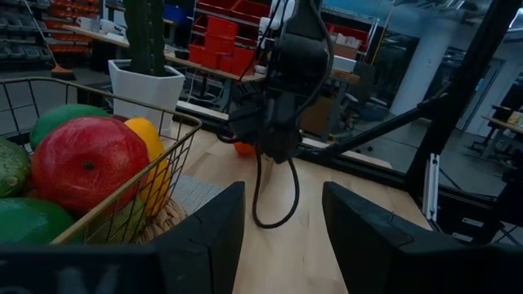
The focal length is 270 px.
[request] Tell me whether the jaws would still fall short of the green fruit @ (x=57, y=117) once pushed 12 cm along their axis. Write 1 for yes and 0 for no.
[reply] 1
[request] What direction, left or right, puts the gripper in line with the green fruit @ (x=57, y=117)?
[reply] left
[request] How far does the produce @ (x=139, y=123) sit to either side of the jaws? I need it in cm.
[reply] 15.2 to the left
[request] How much farther forward along the gripper's axis is the produce @ (x=139, y=123) than the fingertips? I need it in cm.
[reply] 19.4
